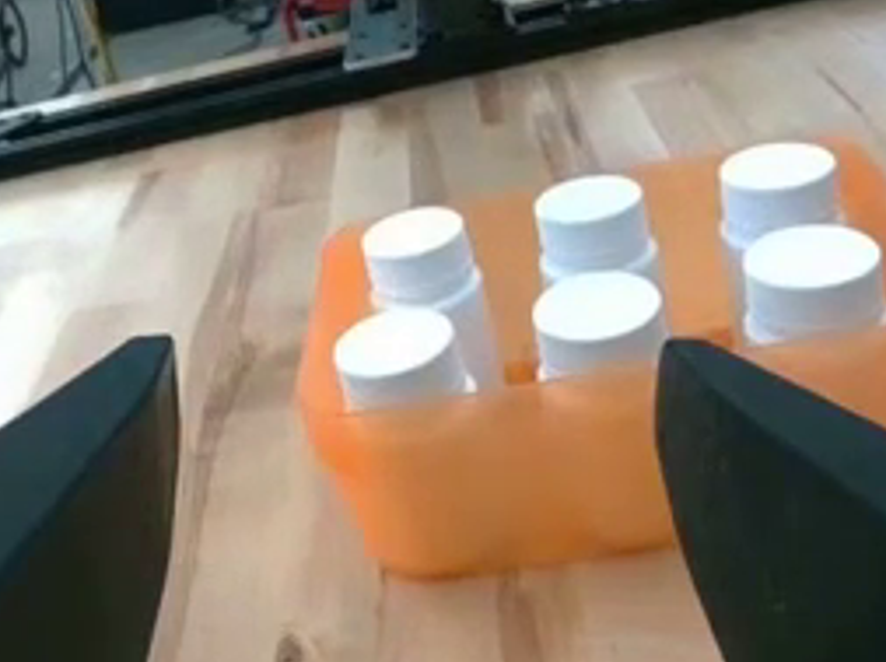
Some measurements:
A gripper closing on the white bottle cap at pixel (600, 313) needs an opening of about 0.034 m.
